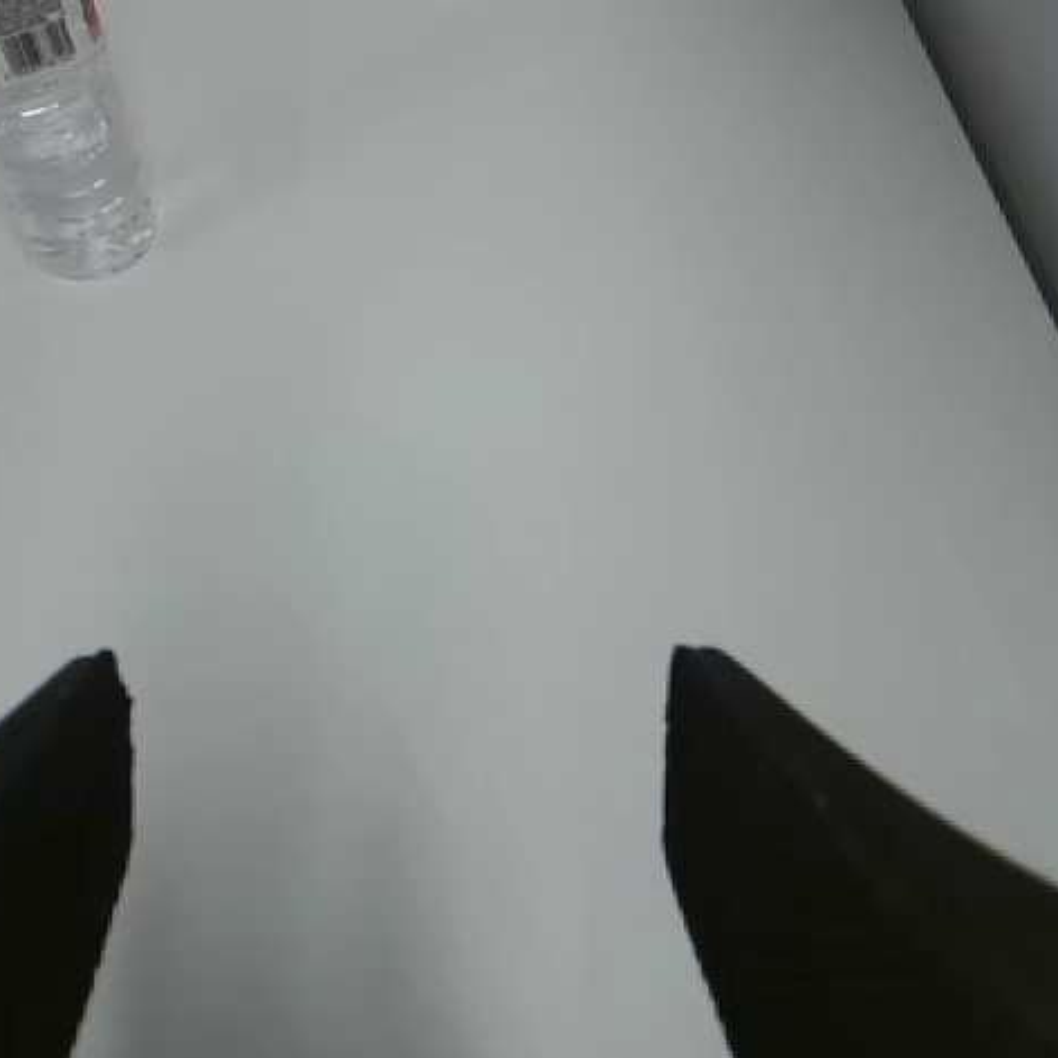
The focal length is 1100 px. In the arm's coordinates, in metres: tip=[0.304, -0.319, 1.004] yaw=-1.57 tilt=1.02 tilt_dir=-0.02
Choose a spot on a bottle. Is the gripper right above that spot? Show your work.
Bottle: pixel (28, 61)
Spot straight below the gripper: (351, 1050)
Gap right in the image ≈ -0.127 m
Gap up in the image ≈ 0.324 m
Image right, in the arm's axes = (cos(yaw), sin(yaw)) = (cos(-1.57), sin(-1.57)) = (0.001, -1.000)
Image up, in the arm's axes = (-sin(yaw), cos(yaw)) = (1.000, 0.001)
Move = gap right × image right + gap up × image up = -0.127 × (0.001, -1.000) + 0.324 × (1.000, 0.001) = (0.324, 0.127) m
Target = tip + move = (0.304, -0.319) + (0.324, 0.127) = (0.628, -0.192) m
Length of the move = √(0.324² + 0.127²) = 0.348 m
Lined up (within 0.02 m)? 0.348 ≥ 0.02, so no
